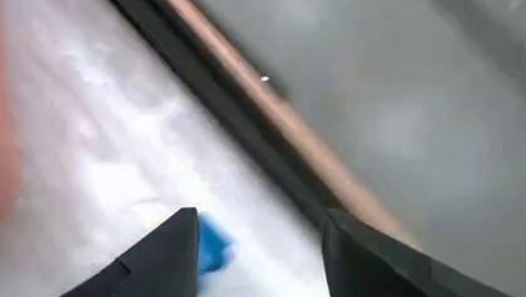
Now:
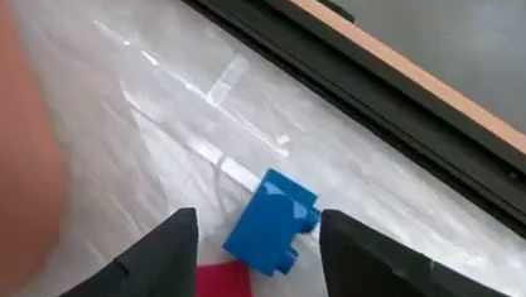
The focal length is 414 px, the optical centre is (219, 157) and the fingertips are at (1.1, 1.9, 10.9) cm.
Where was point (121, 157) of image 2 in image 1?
[71, 175]
